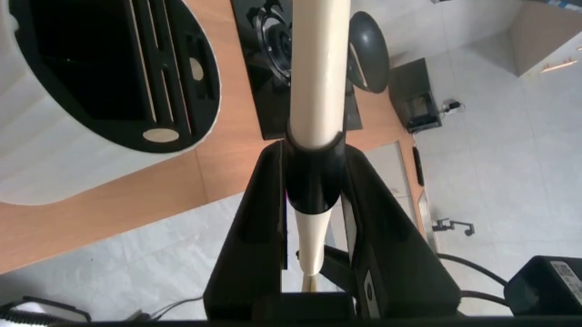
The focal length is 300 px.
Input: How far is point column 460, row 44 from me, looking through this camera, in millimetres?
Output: around 1708mm
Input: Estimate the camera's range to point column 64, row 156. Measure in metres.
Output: around 0.199m
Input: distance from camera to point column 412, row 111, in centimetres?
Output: around 167.7cm
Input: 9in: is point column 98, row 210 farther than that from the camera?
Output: yes
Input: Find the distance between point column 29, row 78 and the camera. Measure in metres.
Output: around 0.149m
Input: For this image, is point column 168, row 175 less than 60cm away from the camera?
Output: yes
